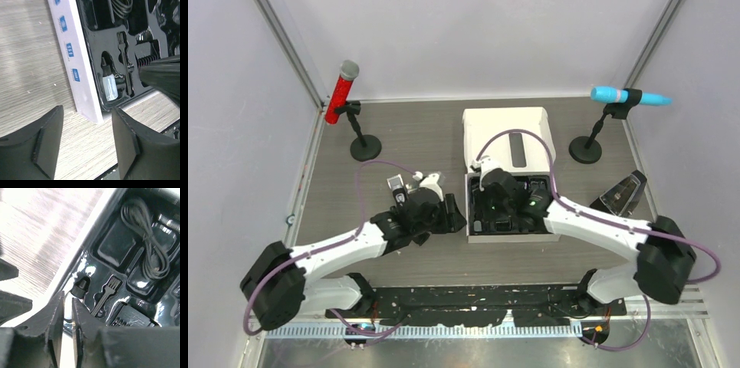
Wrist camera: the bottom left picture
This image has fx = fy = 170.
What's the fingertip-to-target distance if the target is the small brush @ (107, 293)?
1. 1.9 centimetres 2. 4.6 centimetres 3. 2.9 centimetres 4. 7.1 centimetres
4. 7.1 centimetres
